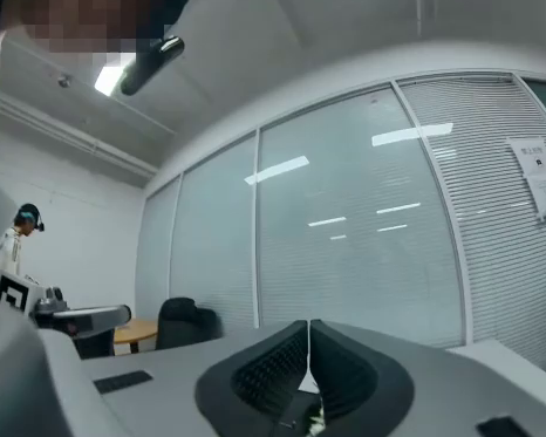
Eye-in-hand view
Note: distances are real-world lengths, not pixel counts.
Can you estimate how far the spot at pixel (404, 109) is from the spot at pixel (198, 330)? About 198.3 cm, straight-line.
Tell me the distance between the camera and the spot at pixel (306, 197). Its depth is about 102.3 cm.
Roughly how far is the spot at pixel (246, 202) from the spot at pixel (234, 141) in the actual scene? Somewhere around 67.3 cm.
